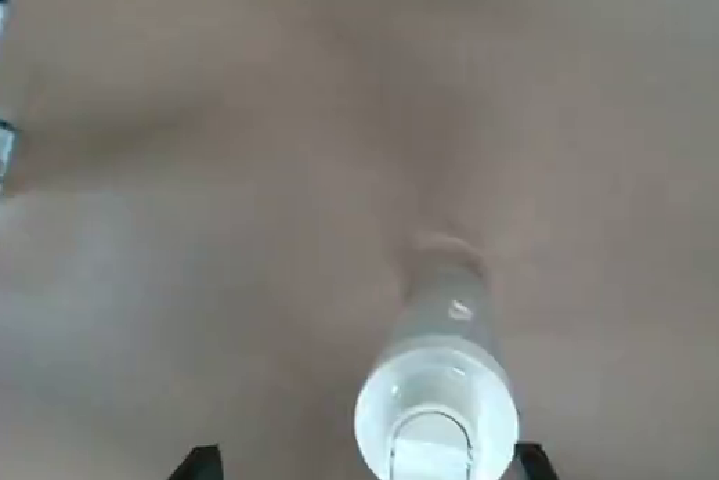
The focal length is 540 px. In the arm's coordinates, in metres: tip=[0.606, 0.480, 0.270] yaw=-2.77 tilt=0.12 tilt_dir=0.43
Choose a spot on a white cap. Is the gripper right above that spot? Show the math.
White cap: at (437, 443)
Going straight down, the gripper lands at: (383, 425)
Offset right in the image ≈ 0.018 m
Offset up in the image ≈ -0.001 m
Image right, in the arm's axes = (cos(yaw), sin(yaw)) = (cos(-2.77), sin(-2.77)) = (-0.932, -0.363)
Image up, in the arm's axes = (-sin(yaw), cos(yaw)) = (0.363, -0.932)
Move = offset right · image right + offset up · image up = 0.018 · (-0.932, -0.363) + (-0.001) · (0.363, -0.932) = (-0.017, -0.006) m
Target = tip + move = (0.606, 0.480) + (-0.017, -0.006) = (0.589, 0.474) m
Length of the move = √((-0.017)² + (-0.006)²) = 0.018 m
Lined up (within 0.02 m)? 0.018 < 0.02, so yes
